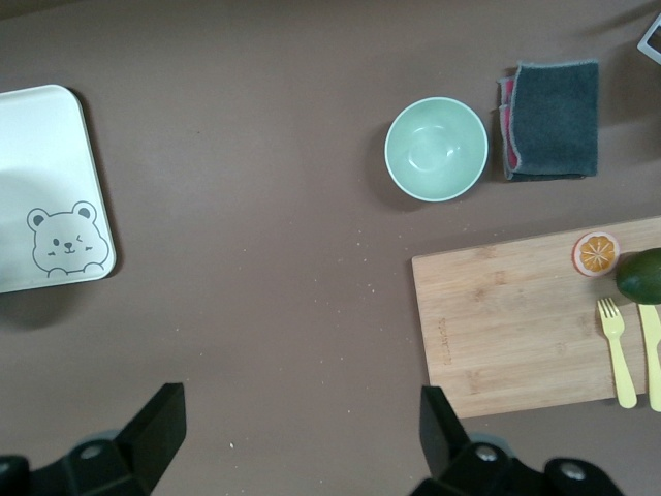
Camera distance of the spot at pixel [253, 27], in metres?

0.510 m

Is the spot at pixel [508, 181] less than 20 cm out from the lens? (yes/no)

no

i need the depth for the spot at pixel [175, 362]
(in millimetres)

588 mm

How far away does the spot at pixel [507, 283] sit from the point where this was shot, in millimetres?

526 mm

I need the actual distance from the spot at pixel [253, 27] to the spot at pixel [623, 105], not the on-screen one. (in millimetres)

479 mm

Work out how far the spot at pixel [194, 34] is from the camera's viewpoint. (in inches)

20.3 in

